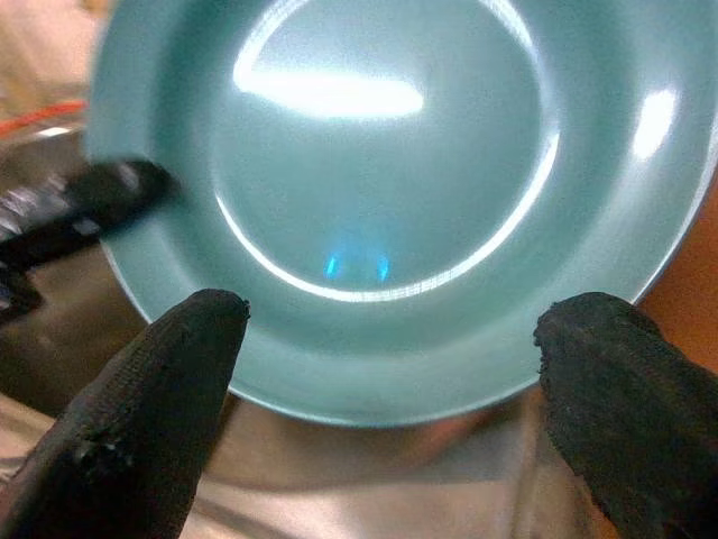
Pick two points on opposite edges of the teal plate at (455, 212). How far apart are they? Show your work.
Actual size ≈ 18.3 cm
Endpoints: (152, 212), (695, 212)
Size in the image = 695 − 152 = 543 px
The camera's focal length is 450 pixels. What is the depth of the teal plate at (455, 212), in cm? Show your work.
Distance = focal length × actual size ÷ size in the image = 450 × 18.3 ÷ 543 = 15.2 cm
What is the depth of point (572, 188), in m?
0.140
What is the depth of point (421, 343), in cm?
14.8
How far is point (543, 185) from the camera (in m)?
0.145
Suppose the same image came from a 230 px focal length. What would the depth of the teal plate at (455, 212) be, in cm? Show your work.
Distance = focal length × actual size ÷ size in the image = 230 × 18.3 ÷ 543 = 7.8 cm
